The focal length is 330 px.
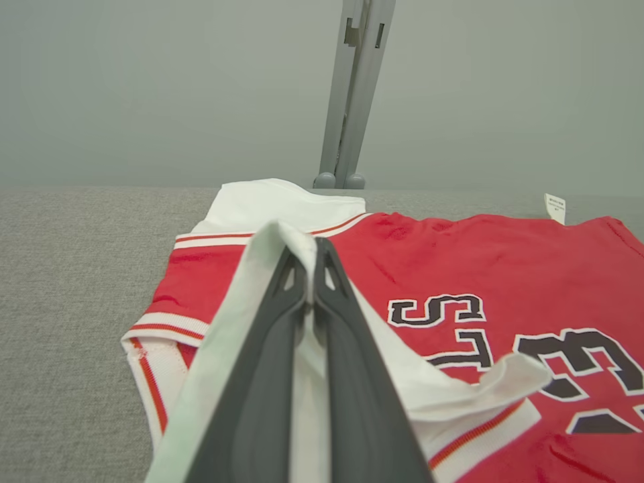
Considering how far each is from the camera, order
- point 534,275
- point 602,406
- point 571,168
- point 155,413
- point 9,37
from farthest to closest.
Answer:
1. point 571,168
2. point 9,37
3. point 534,275
4. point 602,406
5. point 155,413

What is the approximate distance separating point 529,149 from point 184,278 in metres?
0.76

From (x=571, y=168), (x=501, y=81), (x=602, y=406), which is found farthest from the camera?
(x=571, y=168)

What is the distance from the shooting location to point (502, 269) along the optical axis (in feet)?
0.84

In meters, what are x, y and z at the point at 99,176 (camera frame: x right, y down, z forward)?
(-0.387, -0.113, 0.532)

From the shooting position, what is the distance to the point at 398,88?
561 millimetres

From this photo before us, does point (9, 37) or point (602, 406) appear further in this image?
point (9, 37)

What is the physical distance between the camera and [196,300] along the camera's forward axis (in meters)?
0.19

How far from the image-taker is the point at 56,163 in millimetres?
501

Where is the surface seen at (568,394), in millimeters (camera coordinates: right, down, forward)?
(134, 83, 181)

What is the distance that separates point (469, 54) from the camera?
550 millimetres

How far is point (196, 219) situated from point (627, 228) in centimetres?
41.7

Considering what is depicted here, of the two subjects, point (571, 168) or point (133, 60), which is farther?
point (571, 168)

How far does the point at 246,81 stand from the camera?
49.9cm

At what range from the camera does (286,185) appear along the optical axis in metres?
0.31

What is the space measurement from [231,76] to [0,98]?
0.35 metres

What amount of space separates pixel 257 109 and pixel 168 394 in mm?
481

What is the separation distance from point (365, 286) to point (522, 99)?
0.61 meters

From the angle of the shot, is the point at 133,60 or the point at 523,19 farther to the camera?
the point at 523,19

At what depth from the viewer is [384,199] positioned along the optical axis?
34.2 centimetres

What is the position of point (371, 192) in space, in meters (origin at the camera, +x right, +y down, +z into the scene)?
(0.056, -0.055, 0.358)

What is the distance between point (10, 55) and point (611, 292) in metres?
0.74

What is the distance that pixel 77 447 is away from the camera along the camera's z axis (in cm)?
13.0
